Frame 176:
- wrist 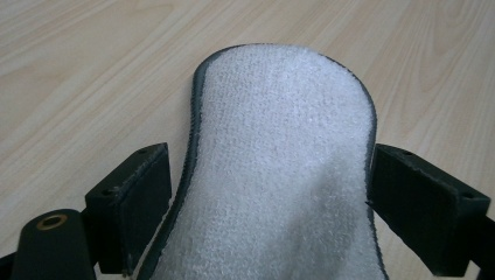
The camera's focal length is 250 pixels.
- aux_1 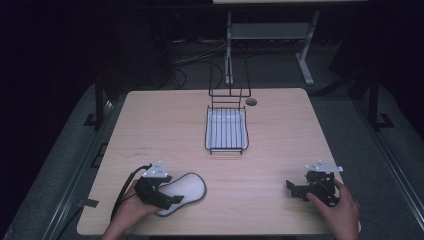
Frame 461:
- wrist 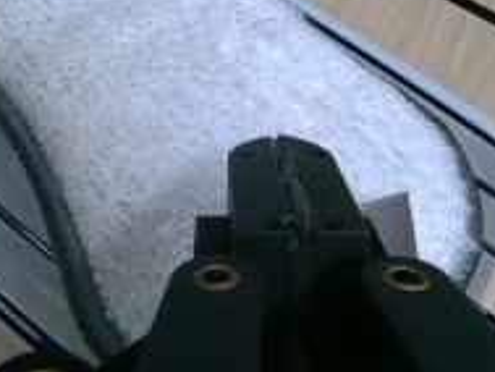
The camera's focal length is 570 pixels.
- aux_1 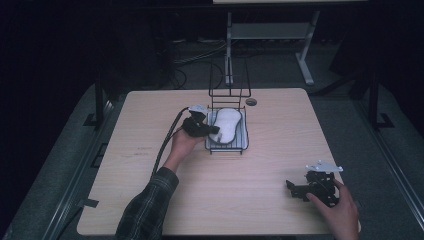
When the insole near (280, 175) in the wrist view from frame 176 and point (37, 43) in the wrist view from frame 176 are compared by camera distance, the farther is point (37, 43) in the wrist view from frame 176.
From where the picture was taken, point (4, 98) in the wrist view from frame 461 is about 12.0 cm away.
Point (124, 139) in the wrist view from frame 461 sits 11.4 cm from the camera.
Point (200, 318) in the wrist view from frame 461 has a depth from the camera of 6.3 cm.
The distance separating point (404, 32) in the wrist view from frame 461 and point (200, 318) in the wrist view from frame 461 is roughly 20.4 cm.
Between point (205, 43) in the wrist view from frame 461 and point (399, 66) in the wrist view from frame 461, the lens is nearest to point (205, 43) in the wrist view from frame 461.
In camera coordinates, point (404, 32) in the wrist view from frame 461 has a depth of 23.7 cm.
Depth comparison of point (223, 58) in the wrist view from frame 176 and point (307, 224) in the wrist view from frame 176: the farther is point (223, 58) in the wrist view from frame 176.
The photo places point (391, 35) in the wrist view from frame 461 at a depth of 23.5 cm.
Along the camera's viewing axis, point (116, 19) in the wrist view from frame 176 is 15.5 cm out.
